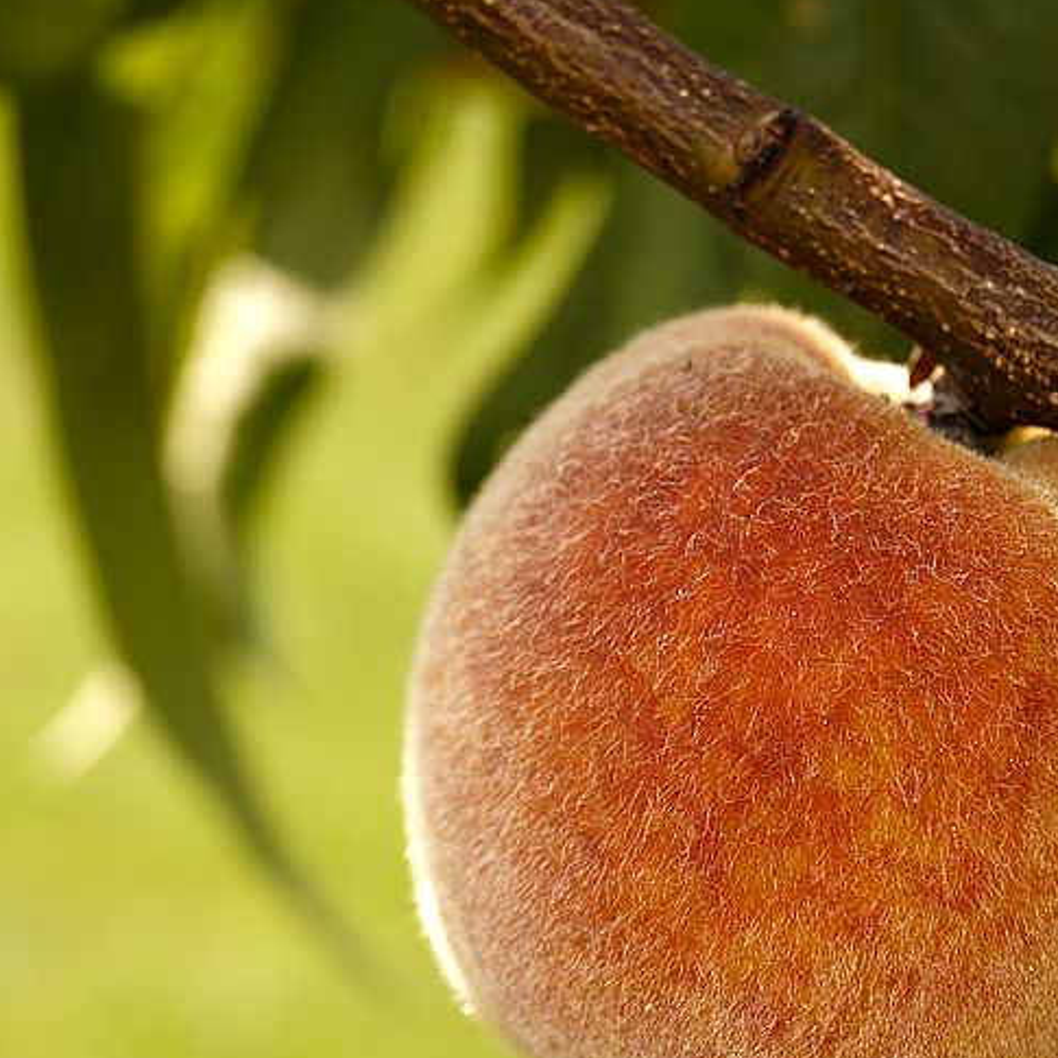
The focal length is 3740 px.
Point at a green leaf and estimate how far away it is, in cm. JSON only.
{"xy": [129, 415], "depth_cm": 43.5}
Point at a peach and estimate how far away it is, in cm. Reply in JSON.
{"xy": [836, 760], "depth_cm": 27.8}
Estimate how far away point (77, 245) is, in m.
0.436
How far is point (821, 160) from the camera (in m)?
0.269
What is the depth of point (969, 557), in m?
0.280
